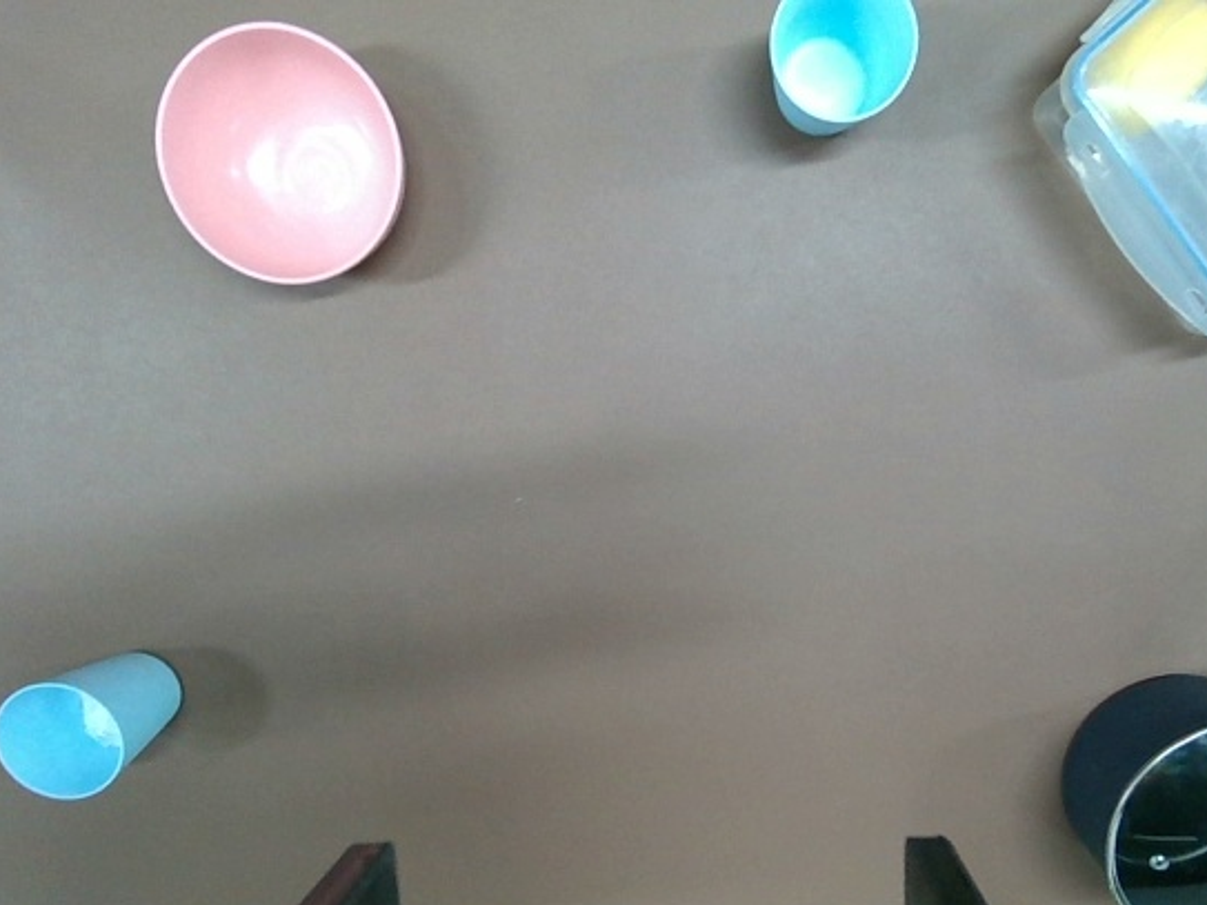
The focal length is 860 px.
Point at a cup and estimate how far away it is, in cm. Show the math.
Position in the image: (76, 728)
Edge pixels: (71, 670), (110, 781)
Span in the image = √((110 − 71)² + (781 − 670)²) = 118 px
True span ≈ 7.5 cm
Depth = focal length × true span ÷ span in the image = 860 × 7.5 ÷ 118 = 54.7 cm
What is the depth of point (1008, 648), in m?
0.605
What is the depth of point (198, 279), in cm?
53.9
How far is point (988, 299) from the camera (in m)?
0.548
